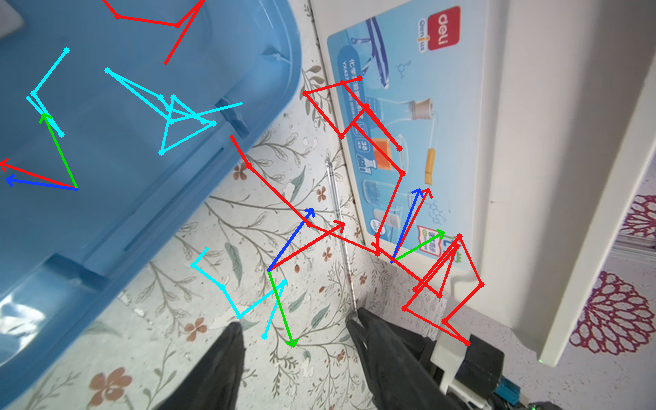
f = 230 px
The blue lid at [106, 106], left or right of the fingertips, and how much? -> left: 3.5 inches
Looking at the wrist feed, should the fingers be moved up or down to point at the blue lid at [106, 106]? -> up
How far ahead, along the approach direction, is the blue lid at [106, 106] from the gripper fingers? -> 1.9 inches
